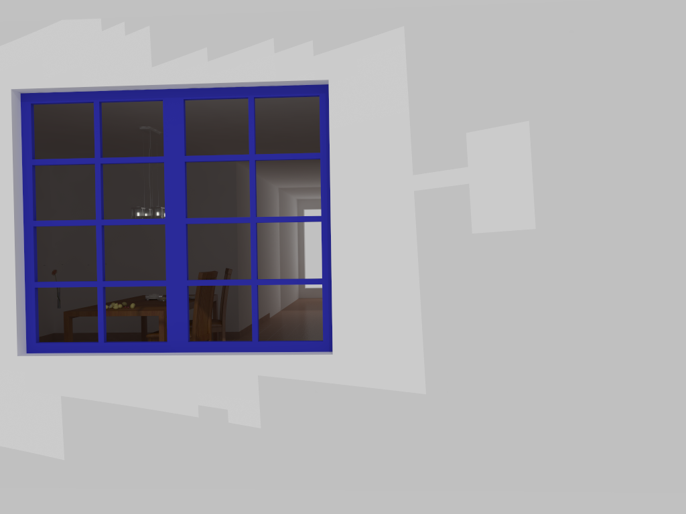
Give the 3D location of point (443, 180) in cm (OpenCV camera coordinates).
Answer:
(52, -39, 306)

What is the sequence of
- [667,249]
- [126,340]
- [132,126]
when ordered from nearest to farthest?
1. [667,249]
2. [132,126]
3. [126,340]

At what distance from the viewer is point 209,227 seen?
8.39m

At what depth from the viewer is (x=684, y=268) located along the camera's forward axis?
3.00 metres

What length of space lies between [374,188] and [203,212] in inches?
226

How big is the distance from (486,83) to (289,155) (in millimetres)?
1085

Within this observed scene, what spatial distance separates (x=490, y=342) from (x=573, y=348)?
16.7 inches

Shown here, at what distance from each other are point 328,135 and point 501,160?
91cm

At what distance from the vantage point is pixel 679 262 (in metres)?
3.00

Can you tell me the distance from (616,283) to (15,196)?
3.19 meters

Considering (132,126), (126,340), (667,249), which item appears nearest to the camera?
(667,249)

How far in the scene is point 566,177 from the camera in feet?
9.92

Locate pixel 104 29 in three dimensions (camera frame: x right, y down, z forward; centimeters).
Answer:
(-126, -121, 314)

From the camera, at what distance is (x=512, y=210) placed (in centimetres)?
304

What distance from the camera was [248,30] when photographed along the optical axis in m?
3.10

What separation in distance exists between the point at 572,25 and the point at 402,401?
2112mm

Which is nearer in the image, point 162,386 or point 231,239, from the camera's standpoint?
point 162,386

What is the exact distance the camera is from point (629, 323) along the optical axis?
302 centimetres

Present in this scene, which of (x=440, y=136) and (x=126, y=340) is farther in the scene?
(x=126, y=340)

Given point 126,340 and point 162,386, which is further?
point 126,340

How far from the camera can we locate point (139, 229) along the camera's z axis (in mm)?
8449

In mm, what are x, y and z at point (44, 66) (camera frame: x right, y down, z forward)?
(-1587, -1014, 3159)

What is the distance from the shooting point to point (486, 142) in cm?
304
